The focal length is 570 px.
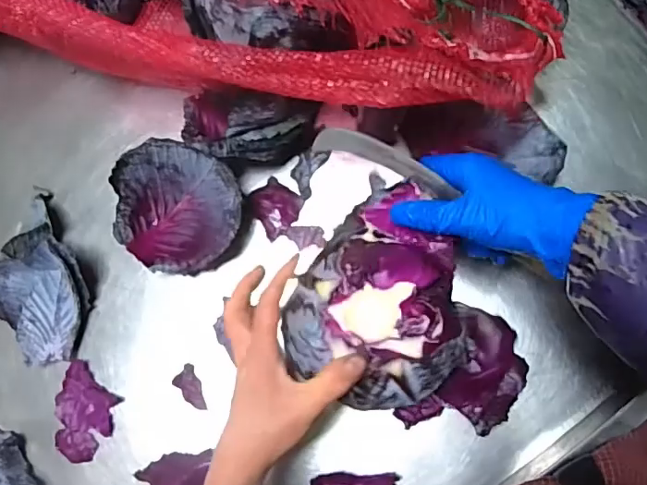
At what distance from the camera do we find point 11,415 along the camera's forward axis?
49.3 cm

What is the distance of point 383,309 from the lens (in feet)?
1.190

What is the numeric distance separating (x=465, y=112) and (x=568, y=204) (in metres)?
0.170

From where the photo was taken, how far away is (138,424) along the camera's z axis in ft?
1.550

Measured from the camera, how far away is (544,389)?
1.453 ft

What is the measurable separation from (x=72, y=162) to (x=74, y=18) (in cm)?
18.0

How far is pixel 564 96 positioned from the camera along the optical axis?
19.19 inches

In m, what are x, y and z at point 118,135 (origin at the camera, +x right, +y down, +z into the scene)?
(-0.195, -0.108, 0.526)

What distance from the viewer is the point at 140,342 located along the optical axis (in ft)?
1.596

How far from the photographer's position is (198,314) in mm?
488

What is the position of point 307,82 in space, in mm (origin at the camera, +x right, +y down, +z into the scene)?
(-9, -116, 401)

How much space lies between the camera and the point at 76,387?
478 millimetres

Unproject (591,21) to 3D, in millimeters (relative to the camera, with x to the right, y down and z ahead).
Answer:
(271, -225, 495)

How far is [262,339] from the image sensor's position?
0.381 meters
